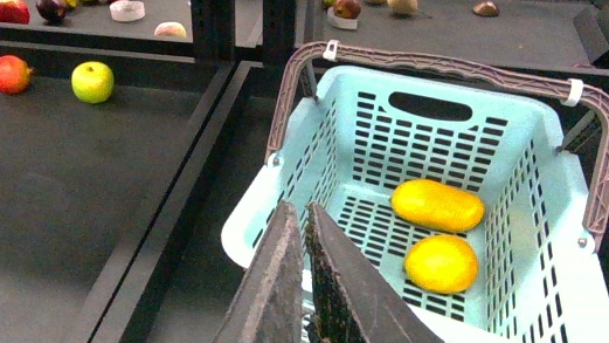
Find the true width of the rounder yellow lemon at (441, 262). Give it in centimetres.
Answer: I'd put it at 8.6 centimetres.
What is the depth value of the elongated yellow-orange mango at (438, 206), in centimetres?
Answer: Looks like 61.6 centimetres.
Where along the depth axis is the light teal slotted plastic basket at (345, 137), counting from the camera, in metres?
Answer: It's about 0.689 metres away.
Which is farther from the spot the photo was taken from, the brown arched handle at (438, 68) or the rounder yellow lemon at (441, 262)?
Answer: The rounder yellow lemon is more distant.
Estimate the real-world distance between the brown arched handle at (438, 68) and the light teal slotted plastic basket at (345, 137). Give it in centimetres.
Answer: The distance is about 29.2 centimetres.
